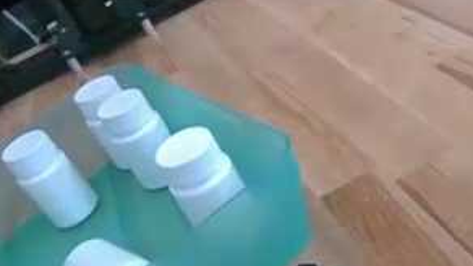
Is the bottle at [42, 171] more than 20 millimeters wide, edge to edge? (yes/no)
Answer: yes
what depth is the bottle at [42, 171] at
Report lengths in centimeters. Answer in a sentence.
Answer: The estimated depth of the bottle at [42, 171] from the camera is 38.1 centimeters.
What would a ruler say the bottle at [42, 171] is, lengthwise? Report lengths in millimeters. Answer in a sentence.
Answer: At its longest, the bottle at [42, 171] measures roughly 75 millimeters.
